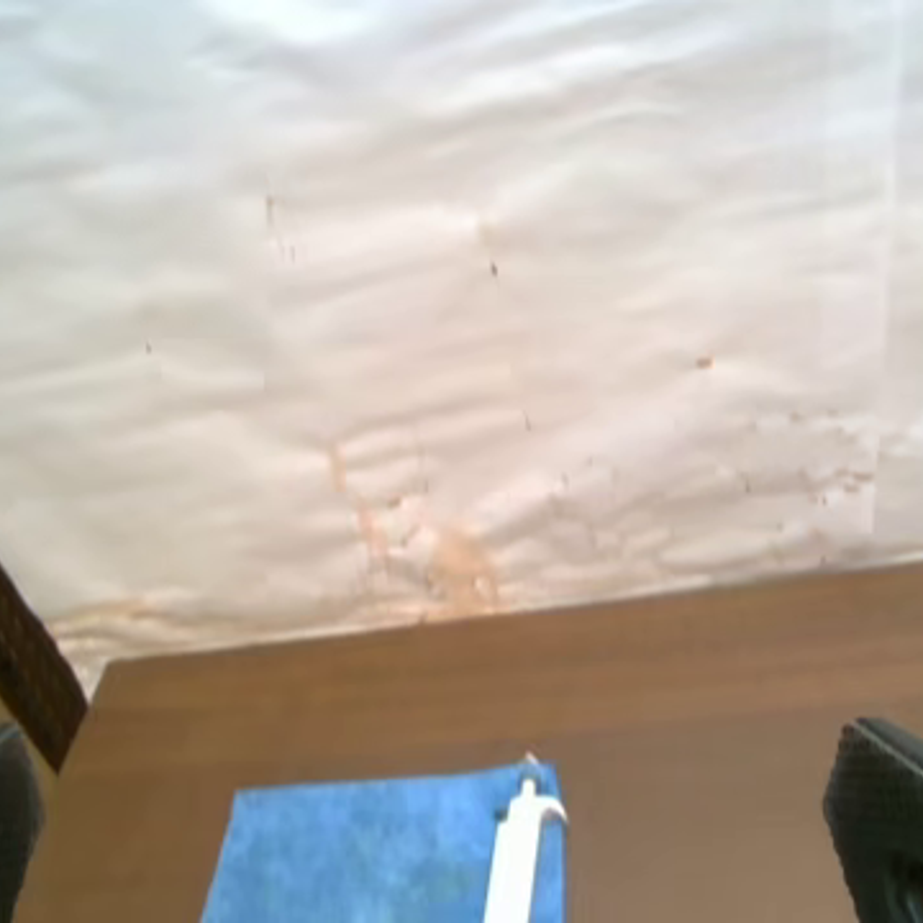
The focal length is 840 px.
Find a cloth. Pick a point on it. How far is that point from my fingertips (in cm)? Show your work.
Where the fingertips would meet: pixel (414, 772), depth ≈ 9.6 cm
Cloth: pixel (355, 847), depth ≈ 69.1 cm
Ahead = object depth - fingertip depth = 69.1 - 9.6 = 59.5 cm
Right of the fingertips ≈ -4.8 cm
Down from the fingertips ≈ 28.3 cm
Distance = √(ahead² + right² + down²) = √(59.5² + (-4.8)² + 28.3²) = 66.1 cm
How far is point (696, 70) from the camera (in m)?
0.583
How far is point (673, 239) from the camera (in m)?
0.649
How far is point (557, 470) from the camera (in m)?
0.771
